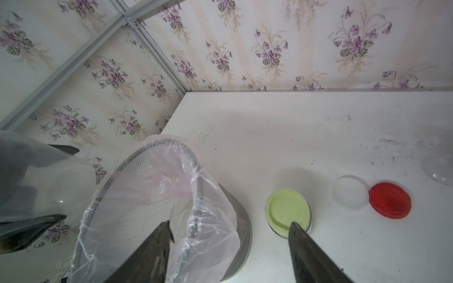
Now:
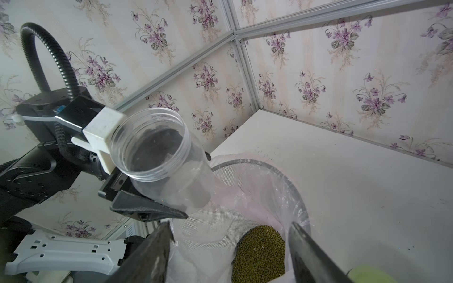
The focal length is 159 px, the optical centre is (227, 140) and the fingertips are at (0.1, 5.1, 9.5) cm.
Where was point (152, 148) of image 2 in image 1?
out of view
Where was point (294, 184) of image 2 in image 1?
[190, 147]
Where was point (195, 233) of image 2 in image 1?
[124, 238]
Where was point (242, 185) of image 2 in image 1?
[163, 169]
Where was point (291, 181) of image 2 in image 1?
[187, 146]
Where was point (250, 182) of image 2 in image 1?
[166, 163]
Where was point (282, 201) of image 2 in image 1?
[183, 167]
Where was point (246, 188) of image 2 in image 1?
[168, 171]
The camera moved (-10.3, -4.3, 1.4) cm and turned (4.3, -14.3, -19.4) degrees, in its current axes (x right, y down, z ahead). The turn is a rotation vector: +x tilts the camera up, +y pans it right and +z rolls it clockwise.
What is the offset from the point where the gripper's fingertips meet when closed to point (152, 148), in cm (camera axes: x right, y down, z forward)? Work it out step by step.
In image 1: out of view, so can't triangulate
Depth by eye ≈ 15.8 cm
Right of the camera = (x - centre x) × depth / focal length = (152 - 227) × 15.8 / 159 = -7.5 cm
Down from the camera = (y - centre y) × depth / focal length = (148 - 140) × 15.8 / 159 = 0.8 cm
From the fingertips = (right, down, depth) - fingertips = (-7.5, 0.8, 15.8) - (0.1, 5.1, 9.5) = (-7.6, -4.3, 6.3) cm
Would the fingertips close on that exact spot? no
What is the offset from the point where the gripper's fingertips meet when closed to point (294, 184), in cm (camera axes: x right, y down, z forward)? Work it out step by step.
In image 1: (190, 147)
Lens distortion: small
Without the rotation = (190, 147) rotated by (-4.3, 14.3, 19.4) degrees = (227, 153)
Parallax in x = 227 - 294 = -67 px
Pixels from centre = 227 - 227 = 0 px
Depth = (focal length × move right - pixels from centre × move ahead) / parallax = (159 × (-10.3) - 0 × 1.4) / (-67) = (-1637.7 - 0) / (-67) = -1637.7 / (-67) = 24.4 cm
Right of the camera ≈ 10.3 cm
Down from the camera ≈ 6.4 cm
From the fingertips = (right, down, depth) - fingertips = (10.3, 6.4, 24.4) - (0.1, 5.1, 9.5) = (10.2, 1.3, 14.9) cm
Would the fingertips close on that exact spot? no
